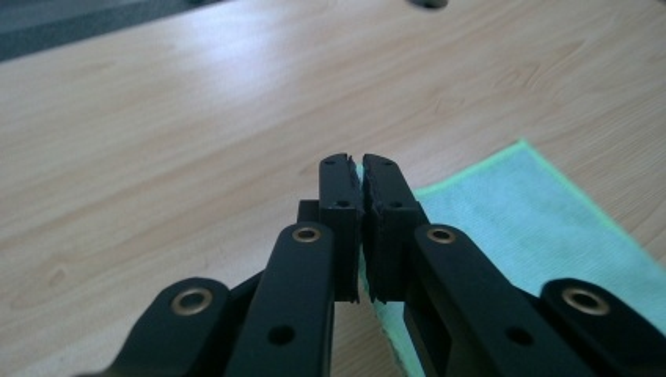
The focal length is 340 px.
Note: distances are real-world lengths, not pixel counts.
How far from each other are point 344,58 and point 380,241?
0.836ft

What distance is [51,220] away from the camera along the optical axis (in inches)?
8.26

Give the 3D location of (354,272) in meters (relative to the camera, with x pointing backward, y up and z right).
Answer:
(-0.086, -0.021, 0.005)

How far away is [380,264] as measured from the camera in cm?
8.4

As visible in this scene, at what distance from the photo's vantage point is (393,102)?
0.280 m

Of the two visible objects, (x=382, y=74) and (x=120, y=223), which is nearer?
(x=120, y=223)

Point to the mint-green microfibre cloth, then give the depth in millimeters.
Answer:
(519, 212), 237 millimeters

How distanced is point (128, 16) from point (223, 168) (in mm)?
1649

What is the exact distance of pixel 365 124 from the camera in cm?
26.6

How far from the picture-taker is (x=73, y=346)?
177 millimetres

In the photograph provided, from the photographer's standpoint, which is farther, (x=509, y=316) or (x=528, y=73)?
(x=528, y=73)

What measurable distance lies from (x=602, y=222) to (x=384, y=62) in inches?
8.26

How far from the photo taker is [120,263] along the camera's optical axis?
0.200 meters

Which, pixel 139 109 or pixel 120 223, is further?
pixel 139 109

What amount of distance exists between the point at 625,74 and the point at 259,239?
369mm

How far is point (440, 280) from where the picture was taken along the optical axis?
0.205 ft

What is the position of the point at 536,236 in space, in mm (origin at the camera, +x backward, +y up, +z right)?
(-228, -32, 137)

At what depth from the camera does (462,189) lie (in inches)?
9.57
